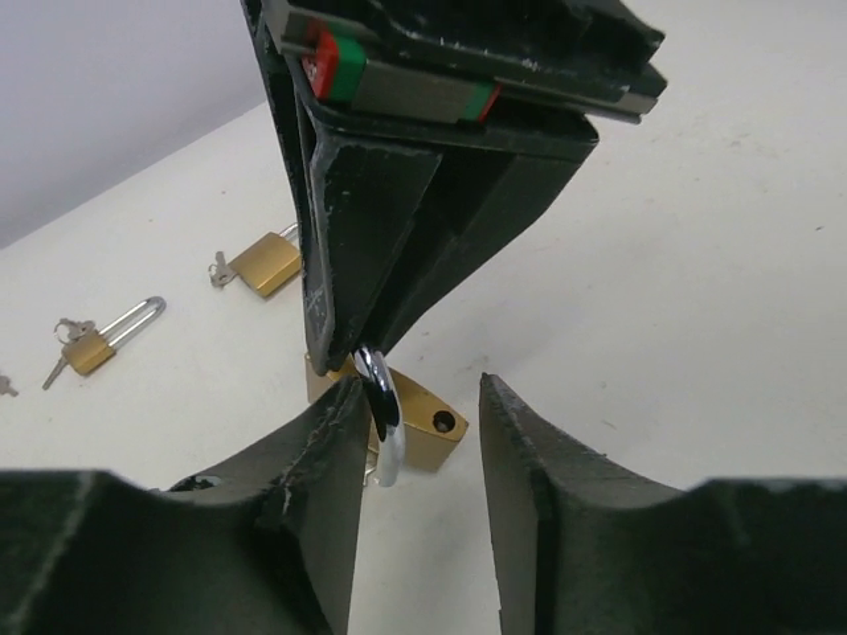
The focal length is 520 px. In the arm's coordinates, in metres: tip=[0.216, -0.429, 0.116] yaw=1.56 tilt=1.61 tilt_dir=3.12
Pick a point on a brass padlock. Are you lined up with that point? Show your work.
Brass padlock: pixel (437, 429)
Going straight down, the gripper lands at: (424, 385)
Offset right in the image ≈ -0.006 m (measured parallel to the ground, though from here the point appears right of the landing spot)
Offset up in the image ≈ 0.011 m (measured parallel to the ground, though from here the point appears below the landing spot)
Image right, in the arm's axes = (cos(yaw), sin(yaw)) = (cos(1.56), sin(1.56)) = (0.011, 1.000)
Image up, in the arm's axes = (-sin(yaw), cos(yaw)) = (-1.000, 0.011)
Move = offset right × image right + offset up × image up = -0.006 × (0.011, 1.000) + 0.011 × (-1.000, 0.011) = (-0.011, -0.006) m
Target = tip + move = (0.216, -0.429) + (-0.011, -0.006) = (0.205, -0.435) m
Distance to move = √((-0.011)² + (-0.006)²) = 0.013 m
Lined up (within 0.02 m)? 0.013 < 0.02, so yes
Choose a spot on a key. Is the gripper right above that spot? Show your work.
Key: pixel (7, 389)
Going straight down, the gripper lands at: (424, 385)
Offset right in the image ≈ -0.339 m
Offset up in the image ≈ 0.123 m
Image right, in the arm's axes = (cos(yaw), sin(yaw)) = (cos(1.56), sin(1.56)) = (0.011, 1.000)
Image up, in the arm's axes = (-sin(yaw), cos(yaw)) = (-1.000, 0.011)
Move = offset right × image right + offset up × image up = -0.339 × (0.011, 1.000) + 0.123 × (-1.000, 0.011) = (-0.127, -0.338) m
Target = tip + move = (0.216, -0.429) + (-0.127, -0.338) = (0.089, -0.767) m
Distance to move = √((-0.127)² + (-0.338)²) = 0.361 m
Lined up (within 0.02 m)? 0.361 ≥ 0.02, so no
